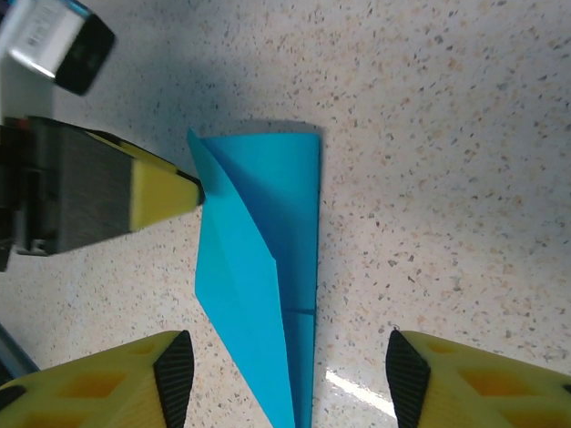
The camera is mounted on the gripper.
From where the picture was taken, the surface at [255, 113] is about 0.240 m away.
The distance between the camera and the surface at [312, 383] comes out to 0.197 m.
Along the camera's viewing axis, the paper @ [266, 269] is 0.190 m out.
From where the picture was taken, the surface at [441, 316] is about 0.165 m away.
